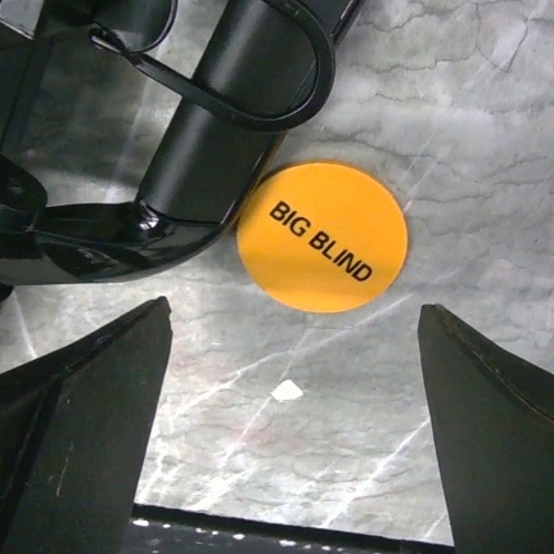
Determine the axial distance between the fingertips and the yellow disc. Round it.
2 centimeters.
Please report the left/right offset of the yellow disc from the gripper. Round it.
1 centimeter right.
